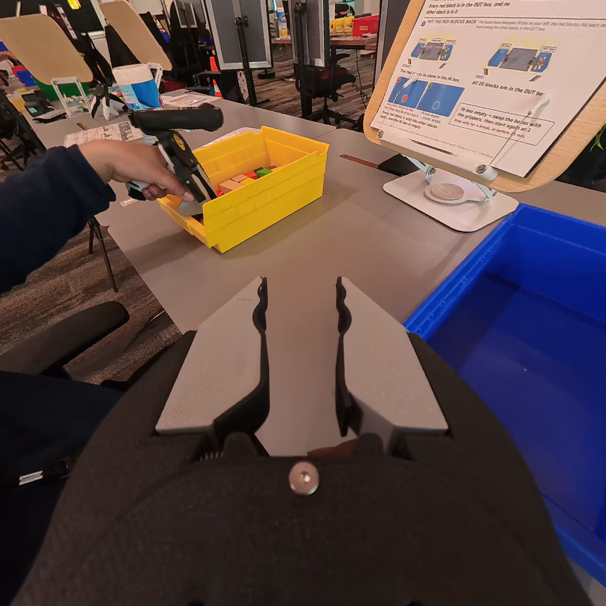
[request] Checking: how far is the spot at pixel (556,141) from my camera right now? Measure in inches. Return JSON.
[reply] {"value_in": 12.1}
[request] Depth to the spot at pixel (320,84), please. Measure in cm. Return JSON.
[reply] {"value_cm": 249.9}
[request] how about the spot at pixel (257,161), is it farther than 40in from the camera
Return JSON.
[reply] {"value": false}
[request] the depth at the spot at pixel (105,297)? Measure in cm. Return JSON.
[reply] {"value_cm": 152.0}
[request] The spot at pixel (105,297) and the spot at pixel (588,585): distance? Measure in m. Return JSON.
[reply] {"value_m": 1.940}
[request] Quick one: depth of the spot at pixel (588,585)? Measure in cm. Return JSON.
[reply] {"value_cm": 18.5}
